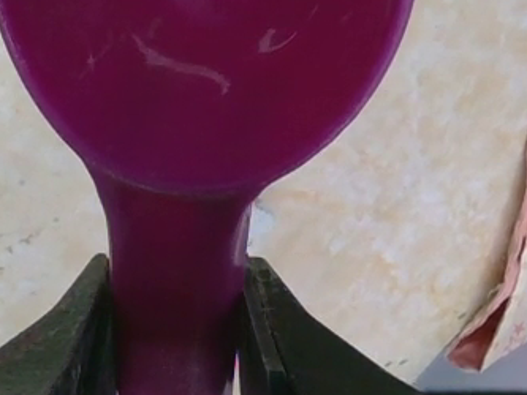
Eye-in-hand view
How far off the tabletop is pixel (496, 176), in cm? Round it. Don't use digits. Zero centimetres
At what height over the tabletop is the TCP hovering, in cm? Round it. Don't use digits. Twenty centimetres
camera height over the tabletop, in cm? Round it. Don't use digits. Thirty-one centimetres
